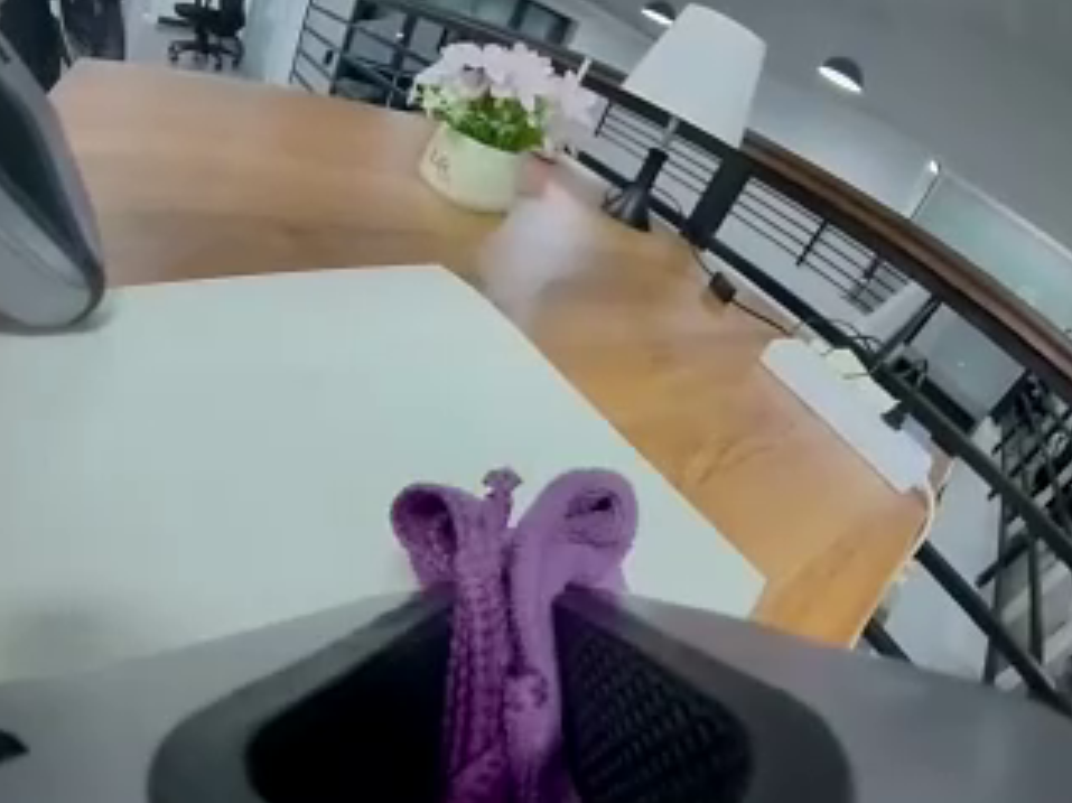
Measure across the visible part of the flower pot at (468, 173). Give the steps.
Actual span ~ 11.8 cm
Edge pixels: (423, 154), (514, 189)
Apparent span = sqrt((514 - 423)**2 + (189 - 154)**2) = 97 px
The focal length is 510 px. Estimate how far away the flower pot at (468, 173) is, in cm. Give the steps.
Depth = focal length * actual span / apparent span = 510 * 11.8 / 97 = 62.0 cm
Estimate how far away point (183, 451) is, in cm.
13.9
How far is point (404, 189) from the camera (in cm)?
56.6
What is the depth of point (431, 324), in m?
0.241
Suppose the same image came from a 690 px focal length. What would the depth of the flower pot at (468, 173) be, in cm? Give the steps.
Depth = focal length * actual span / apparent span = 690 * 11.8 / 97 = 83.9 cm
